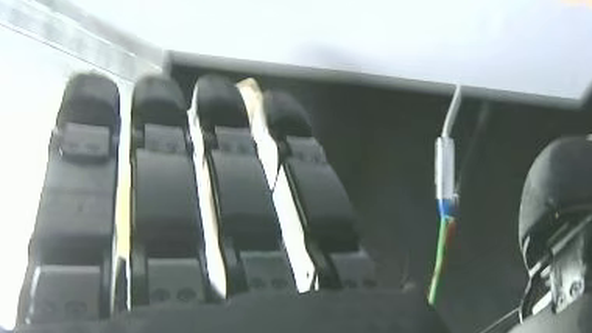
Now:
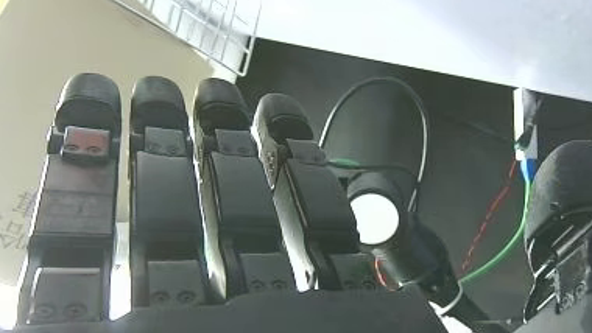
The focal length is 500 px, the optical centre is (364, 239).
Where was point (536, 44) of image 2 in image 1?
[439, 39]
